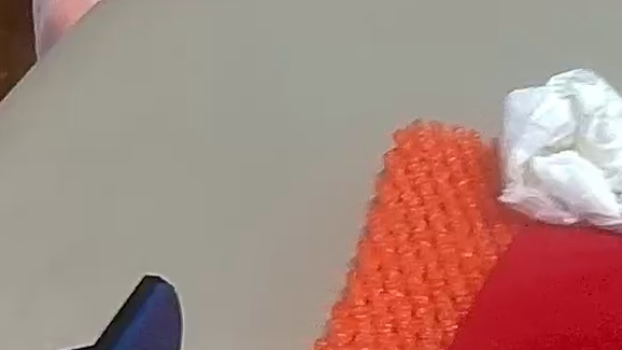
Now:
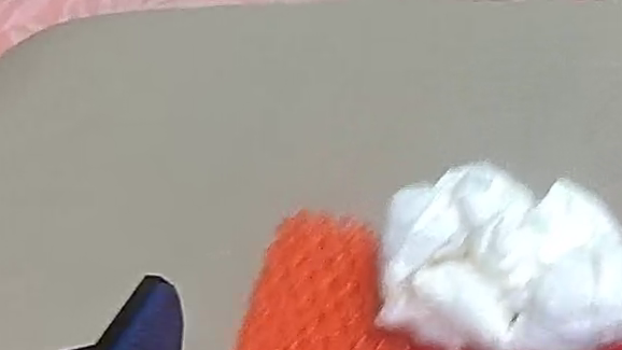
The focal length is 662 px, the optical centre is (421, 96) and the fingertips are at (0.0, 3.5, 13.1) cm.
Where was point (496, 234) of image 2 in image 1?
[601, 122]
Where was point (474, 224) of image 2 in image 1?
[582, 114]
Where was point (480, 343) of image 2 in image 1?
[593, 212]
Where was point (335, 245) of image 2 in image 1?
[448, 147]
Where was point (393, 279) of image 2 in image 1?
[514, 163]
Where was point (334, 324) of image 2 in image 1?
[454, 212]
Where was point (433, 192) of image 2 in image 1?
[543, 90]
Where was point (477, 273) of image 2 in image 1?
[585, 157]
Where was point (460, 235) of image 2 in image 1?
[570, 124]
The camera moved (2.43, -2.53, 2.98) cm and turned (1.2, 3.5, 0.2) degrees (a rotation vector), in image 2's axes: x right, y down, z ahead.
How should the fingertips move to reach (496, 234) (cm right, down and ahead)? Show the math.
In image 1: (601, 122)
Lens distortion: small
Without the rotation = (601, 122) rotated by (-1.2, -3.5, -0.2) degrees = (558, 135)
Disparity in y = 135 - 234 = -99 px
Pixels from centre = 135 - 96 = 39 px
Depth = (focal length * move down - pixels from centre * move ahead) / disparity = (662 * (-2.53) - 39 * 2.98) / (-99) = (-1674.86 - 116.22) / (-99) = -1791.08 / (-99) = 18.1 cm
Right of the camera = (x - centre x) * depth / focal length = (496 - 421) * 18.1 / 662 = 2.1 cm
Down from the camera = (y - centre y) * depth / focal length = (234 - 96) * 18.1 / 662 = 3.8 cm
Offset = (right, down, depth) - fingertips = (2.1, 3.8, 18.1) - (0.0, 3.5, 13.1) = (2.1, 0.3, 5.0) cm
Between the fingers? no
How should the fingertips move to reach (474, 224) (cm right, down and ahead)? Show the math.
In image 1: (582, 114)
Lens distortion: small
Without the rotation = (582, 114) rotated by (-1.2, -3.5, -0.2) degrees = (540, 127)
Disparity in y = 127 - 224 = -97 px
Pixels from centre = 127 - 96 = 31 px
Depth = (focal length * move down - pixels from centre * move ahead) / disparity = (662 * (-2.53) - 31 * 2.98) / (-97) = (-1674.86 - 92.38) / (-97) = -1767.24 / (-97) = 18.2 cm
Right of the camera = (x - centre x) * depth / focal length = (474 - 421) * 18.2 / 662 = 1.5 cm
Down from the camera = (y - centre y) * depth / focal length = (224 - 96) * 18.2 / 662 = 3.5 cm
Offset = (right, down, depth) - fingertips = (1.5, 3.5, 18.2) - (0.0, 3.5, 13.1) = (1.5, 0.0, 5.1) cm
Between the fingers? no
